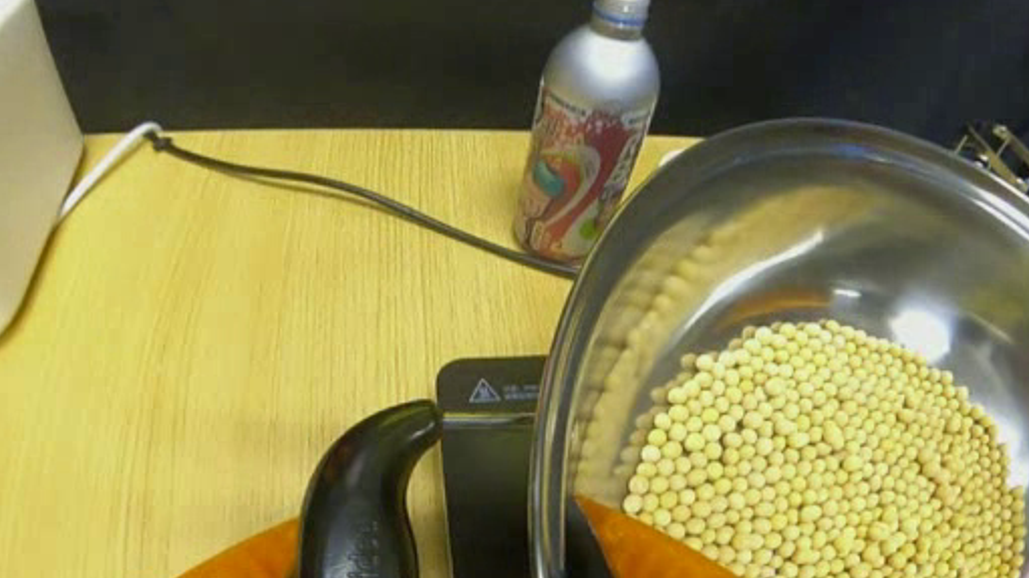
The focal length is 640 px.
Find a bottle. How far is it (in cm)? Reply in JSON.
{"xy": [597, 87], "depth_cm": 30.2}
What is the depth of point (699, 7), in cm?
54.9
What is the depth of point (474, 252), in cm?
39.8
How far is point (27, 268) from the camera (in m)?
0.32
